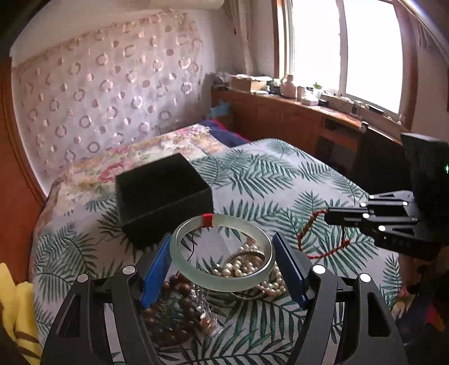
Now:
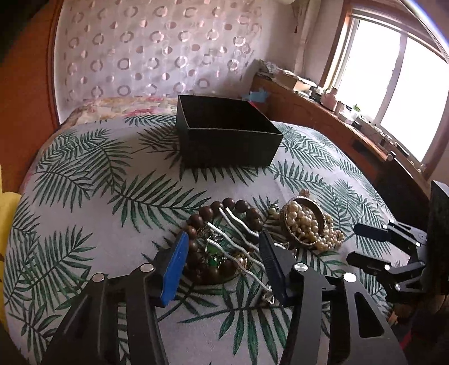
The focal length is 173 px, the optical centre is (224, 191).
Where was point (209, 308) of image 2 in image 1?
[174, 361]
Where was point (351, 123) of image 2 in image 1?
[317, 104]
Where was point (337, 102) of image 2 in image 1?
[296, 87]
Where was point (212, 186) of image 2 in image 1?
hidden
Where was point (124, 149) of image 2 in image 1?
[90, 241]
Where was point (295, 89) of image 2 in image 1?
[252, 90]
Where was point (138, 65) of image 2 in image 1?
[98, 119]
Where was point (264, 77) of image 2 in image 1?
[220, 88]
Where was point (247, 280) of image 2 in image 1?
[199, 339]
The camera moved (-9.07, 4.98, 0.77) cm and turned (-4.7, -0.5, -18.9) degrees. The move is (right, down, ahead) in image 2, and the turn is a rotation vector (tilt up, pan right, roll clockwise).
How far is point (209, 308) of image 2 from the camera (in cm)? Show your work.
Match in image 1: (174, 361)
Lens distortion: too large to triangulate
Estimated depth ≈ 10.9 cm
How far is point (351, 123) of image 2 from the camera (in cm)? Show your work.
Match in image 1: (317, 104)
Lens distortion: too large to triangulate
Estimated depth ≈ 115.2 cm
